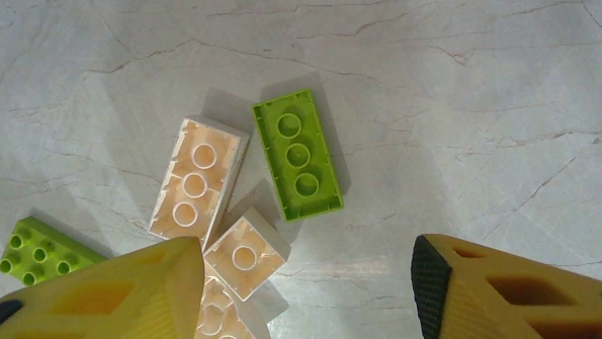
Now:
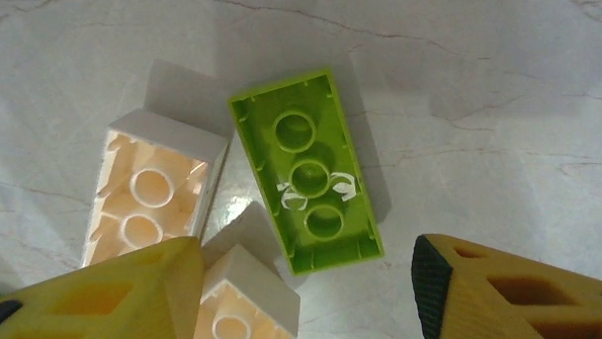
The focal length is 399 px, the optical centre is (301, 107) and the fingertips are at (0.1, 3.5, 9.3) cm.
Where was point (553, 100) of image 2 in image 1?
[446, 112]
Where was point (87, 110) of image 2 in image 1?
[166, 118]
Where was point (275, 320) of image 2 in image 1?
[273, 248]
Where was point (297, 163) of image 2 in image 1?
[291, 145]
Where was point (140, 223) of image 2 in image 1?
[194, 179]
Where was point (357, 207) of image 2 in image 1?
[327, 176]
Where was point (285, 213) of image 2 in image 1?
[283, 179]
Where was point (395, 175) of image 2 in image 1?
[352, 161]
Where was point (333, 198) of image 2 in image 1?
[312, 169]
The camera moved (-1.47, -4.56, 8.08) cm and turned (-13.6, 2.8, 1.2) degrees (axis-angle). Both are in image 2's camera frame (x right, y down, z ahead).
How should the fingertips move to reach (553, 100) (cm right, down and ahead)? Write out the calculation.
Match in image 1: (446, 112)
Lens distortion: small
With the camera's turn undone = (446, 112) rotated by (13.6, -2.8, -1.2) degrees = (427, 14)
Parallax in x = 427 - 553 = -126 px
Pixels from centre = 427 - 301 = 126 px
Depth = (focal length × move right - pixels from centre × move ahead) / parallax = (399 × (-1.47) - 126 × 8.08) / (-126) = (-586.53 - 1018.08) / (-126) = -1604.61 / (-126) = 12.7 cm
Right of the camera = (x - centre x) × depth / focal length = (553 - 301) × 12.7 / 399 = 8.0 cm
Down from the camera = (y - centre y) × depth / focal length = (100 - 107) × 12.7 / 399 = -0.2 cm
From the fingertips = (right, down, depth) - fingertips = (8.0, -0.2, 12.7) - (0.1, 3.5, 9.3) = (7.9, -3.7, 3.4) cm
Would closing now pinch that exact spot? no
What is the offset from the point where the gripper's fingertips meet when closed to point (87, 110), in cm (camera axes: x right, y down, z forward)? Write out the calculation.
Match in image 1: (166, 118)
Lens distortion: small
With the camera's turn undone = (166, 118) rotated by (13.6, -2.8, -1.2) degrees = (140, 25)
Parallax in y = 25 - 110 = -85 px
Pixels from centre = 25 - 107 = -82 px
Depth = (focal length × move down - pixels from centre × move ahead) / parallax = (399 × (-4.56) - (-82) × 8.08) / (-85) = (-1819.44 - (-662.56)) / (-85) = -1156.88 / (-85) = 13.6 cm
Right of the camera = (x - centre x) × depth / focal length = (87 - 301) × 13.6 / 399 = -7.3 cm
Down from the camera = (y - centre y) × depth / focal length = (110 - 107) × 13.6 / 399 = 0.1 cm
From the fingertips = (right, down, depth) - fingertips = (-7.3, 0.1, 13.6) - (0.1, 3.5, 9.3) = (-7.4, -3.4, 4.3) cm
Would closing now pinch that exact spot? no
